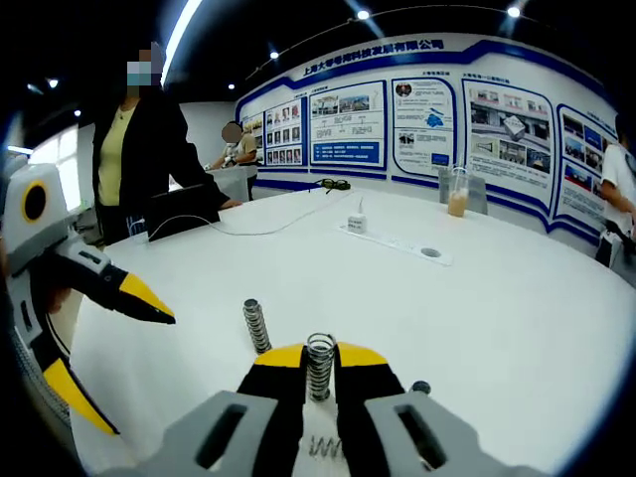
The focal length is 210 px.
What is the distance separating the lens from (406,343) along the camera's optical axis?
7.01 inches

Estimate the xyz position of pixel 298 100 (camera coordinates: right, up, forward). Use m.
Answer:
(-0.346, 2.159, 2.566)

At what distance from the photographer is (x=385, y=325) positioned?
0.205m

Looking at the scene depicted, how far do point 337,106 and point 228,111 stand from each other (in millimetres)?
3201

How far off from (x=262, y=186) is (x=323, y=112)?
2.029 meters

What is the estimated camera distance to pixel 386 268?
313mm

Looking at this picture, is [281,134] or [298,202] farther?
[281,134]

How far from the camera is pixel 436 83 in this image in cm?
132.7

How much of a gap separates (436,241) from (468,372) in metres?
0.330

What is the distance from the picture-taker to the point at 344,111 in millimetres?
2173

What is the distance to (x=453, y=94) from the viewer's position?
1.270 m

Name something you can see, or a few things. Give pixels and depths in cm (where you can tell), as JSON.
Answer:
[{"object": "bare pin", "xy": [422, 389]}, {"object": "drink", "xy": [457, 199], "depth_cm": 59.4}, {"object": "loose spring", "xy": [320, 448]}]

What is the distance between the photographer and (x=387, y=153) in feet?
6.664

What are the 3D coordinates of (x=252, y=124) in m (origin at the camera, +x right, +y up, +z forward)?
(-1.379, 2.418, 3.519)

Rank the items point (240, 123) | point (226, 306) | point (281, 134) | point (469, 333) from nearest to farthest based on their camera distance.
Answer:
point (469, 333) → point (226, 306) → point (281, 134) → point (240, 123)

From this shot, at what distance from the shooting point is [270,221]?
0.548m

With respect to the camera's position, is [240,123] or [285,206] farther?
[240,123]

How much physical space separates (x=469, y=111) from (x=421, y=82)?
560 mm
